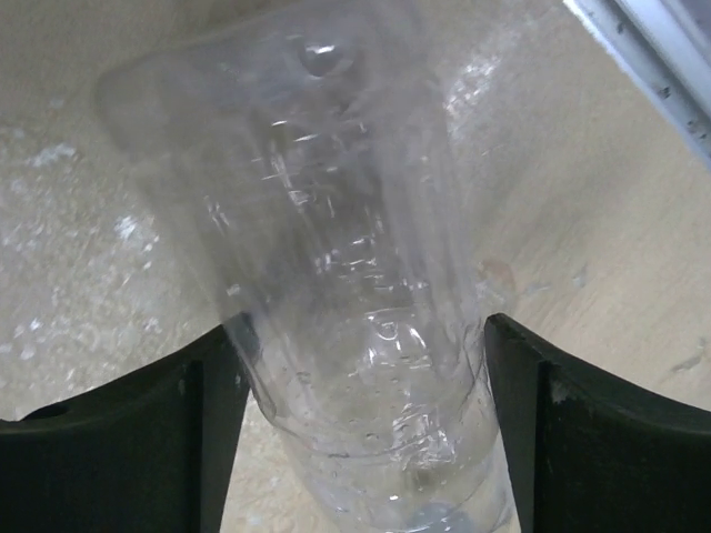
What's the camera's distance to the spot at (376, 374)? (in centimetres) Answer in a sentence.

Measured from the camera, the spot at (376, 374) is 15.8 centimetres away.

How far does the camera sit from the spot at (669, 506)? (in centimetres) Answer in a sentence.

The spot at (669, 506) appears at a camera distance of 5.8 centimetres.

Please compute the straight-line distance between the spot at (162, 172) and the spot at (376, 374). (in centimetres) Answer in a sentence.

The segment joining the spot at (162, 172) and the spot at (376, 374) has a length of 8.9 centimetres.

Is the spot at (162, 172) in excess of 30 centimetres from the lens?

no

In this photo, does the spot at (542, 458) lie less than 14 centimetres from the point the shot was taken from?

yes

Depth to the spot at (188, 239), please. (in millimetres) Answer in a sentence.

The estimated depth of the spot at (188, 239) from the camera is 138 millimetres.

